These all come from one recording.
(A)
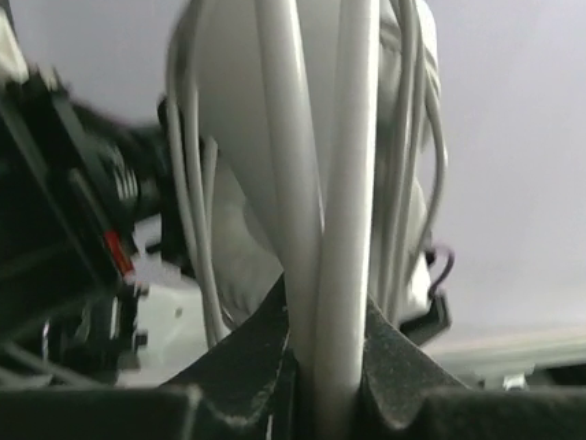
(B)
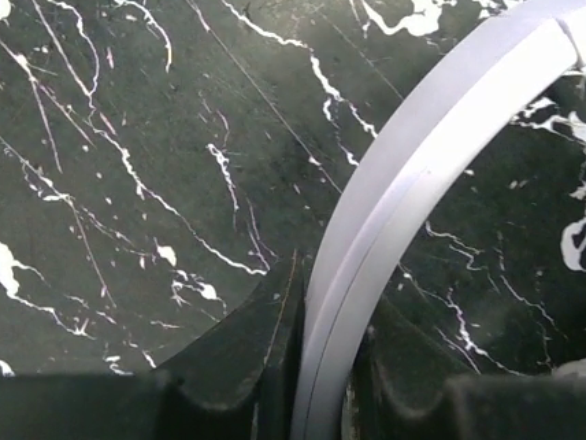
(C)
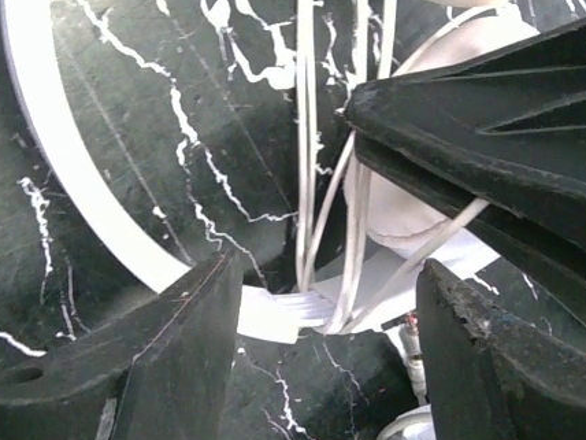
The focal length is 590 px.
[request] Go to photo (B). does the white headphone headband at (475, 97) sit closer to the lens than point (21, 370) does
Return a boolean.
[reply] true
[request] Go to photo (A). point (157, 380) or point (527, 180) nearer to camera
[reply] The nearer one is point (157, 380).
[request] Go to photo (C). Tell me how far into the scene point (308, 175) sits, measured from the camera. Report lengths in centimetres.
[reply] Looks like 21.9 centimetres.
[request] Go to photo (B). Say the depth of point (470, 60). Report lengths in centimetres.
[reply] About 8.7 centimetres from the camera.
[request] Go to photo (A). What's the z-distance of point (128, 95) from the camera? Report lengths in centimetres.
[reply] Close to 78.0 centimetres.
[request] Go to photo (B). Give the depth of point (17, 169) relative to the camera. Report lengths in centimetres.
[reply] Approximately 23.4 centimetres.
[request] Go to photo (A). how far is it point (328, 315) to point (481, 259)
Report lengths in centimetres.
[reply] I'd say 84.4 centimetres.
